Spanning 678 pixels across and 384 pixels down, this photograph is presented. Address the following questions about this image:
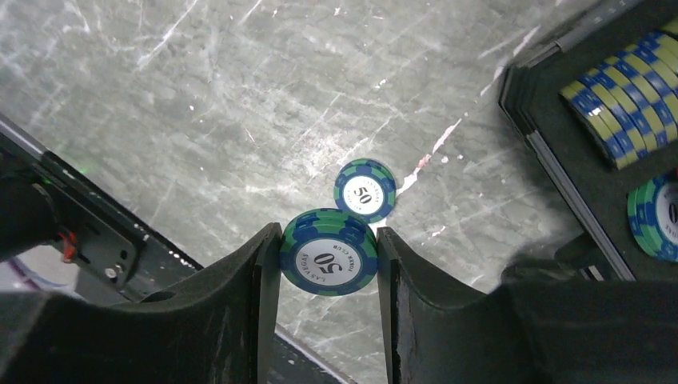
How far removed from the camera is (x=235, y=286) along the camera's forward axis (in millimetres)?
85

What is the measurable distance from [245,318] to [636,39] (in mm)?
161

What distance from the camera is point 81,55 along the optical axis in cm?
25.2

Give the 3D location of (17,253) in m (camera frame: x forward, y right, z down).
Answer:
(0.274, -0.262, 0.050)

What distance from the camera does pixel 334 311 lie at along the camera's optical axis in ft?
0.889

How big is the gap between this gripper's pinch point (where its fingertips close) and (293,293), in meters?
0.146

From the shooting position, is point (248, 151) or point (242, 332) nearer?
point (242, 332)

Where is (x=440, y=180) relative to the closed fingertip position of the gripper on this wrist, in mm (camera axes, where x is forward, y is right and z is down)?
(64, 64, -25)

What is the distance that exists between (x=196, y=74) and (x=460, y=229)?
0.663 ft

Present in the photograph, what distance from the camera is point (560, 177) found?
0.145m

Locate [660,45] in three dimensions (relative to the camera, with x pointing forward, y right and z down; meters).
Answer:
(0.116, 0.107, -0.049)

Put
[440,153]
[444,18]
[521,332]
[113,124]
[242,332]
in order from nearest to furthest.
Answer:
1. [521,332]
2. [242,332]
3. [444,18]
4. [440,153]
5. [113,124]

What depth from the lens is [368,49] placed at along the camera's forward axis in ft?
0.648

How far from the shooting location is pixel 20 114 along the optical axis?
0.947 feet

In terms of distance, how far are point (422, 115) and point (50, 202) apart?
0.310 meters

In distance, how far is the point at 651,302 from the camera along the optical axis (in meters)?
0.033

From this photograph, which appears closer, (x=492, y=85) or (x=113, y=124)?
(x=492, y=85)

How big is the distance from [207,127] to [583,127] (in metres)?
0.221

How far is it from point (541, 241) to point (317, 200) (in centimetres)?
14.4

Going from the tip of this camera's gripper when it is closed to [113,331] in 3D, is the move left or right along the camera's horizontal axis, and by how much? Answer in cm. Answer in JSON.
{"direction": "left", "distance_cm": 2.5}

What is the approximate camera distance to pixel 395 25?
0.621ft

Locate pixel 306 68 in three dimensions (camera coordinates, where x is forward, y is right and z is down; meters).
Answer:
(0.211, -0.024, -0.074)

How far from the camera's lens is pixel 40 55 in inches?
10.30

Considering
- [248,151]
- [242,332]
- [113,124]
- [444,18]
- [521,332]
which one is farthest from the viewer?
[113,124]

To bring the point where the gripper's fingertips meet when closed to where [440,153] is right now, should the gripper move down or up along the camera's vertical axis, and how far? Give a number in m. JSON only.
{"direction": "up", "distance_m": 0.041}

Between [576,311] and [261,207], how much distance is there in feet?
0.781
